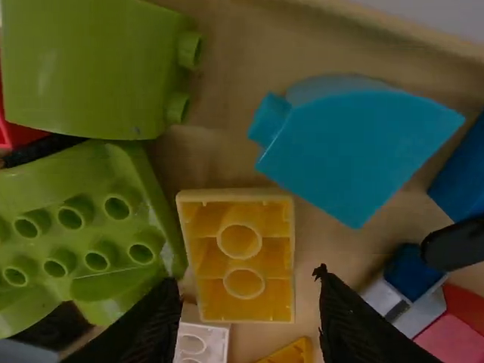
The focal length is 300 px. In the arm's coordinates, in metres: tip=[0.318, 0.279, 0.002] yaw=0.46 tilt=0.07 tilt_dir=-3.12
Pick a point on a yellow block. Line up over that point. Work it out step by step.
Yellow block: pixel (283, 281)
Where the gripper would land: (250, 291)
Error right in the picture: about 0.011 m
Error up in the picture: about 0.002 m
Picture right, in the arm's axes = (cos(yaw), sin(yaw)) = (cos(0.46), sin(0.46)) = (0.896, 0.444)
Picture up, in the arm's axes = (-sin(yaw), cos(yaw)) = (-0.444, 0.896)
Move = error right * picture right + error up * picture up = 0.011 * (0.896, 0.444) + 0.002 * (-0.444, 0.896) = (0.009, 0.007) m
Goal = tip + move = (0.318, 0.279) + (0.009, 0.007) = (0.327, 0.286) m
Distance to move = sqrt(0.009^2 + 0.007^2) = 0.011 m
Lined up to begin with (within 0.02 m)? 0.011 < 0.02, so yes
